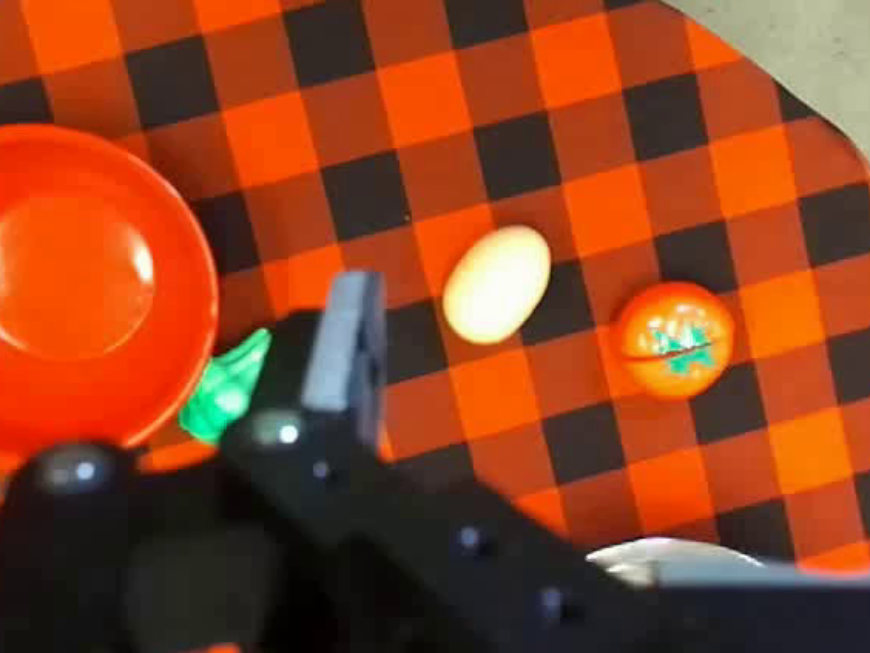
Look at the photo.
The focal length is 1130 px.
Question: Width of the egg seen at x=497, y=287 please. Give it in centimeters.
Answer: 4.6

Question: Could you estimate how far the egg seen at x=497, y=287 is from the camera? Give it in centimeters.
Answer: 56.6

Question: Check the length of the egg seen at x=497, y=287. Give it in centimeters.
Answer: 6.7

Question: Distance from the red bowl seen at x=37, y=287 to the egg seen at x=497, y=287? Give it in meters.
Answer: 0.234

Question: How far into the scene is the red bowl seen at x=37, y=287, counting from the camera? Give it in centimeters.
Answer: 57.5

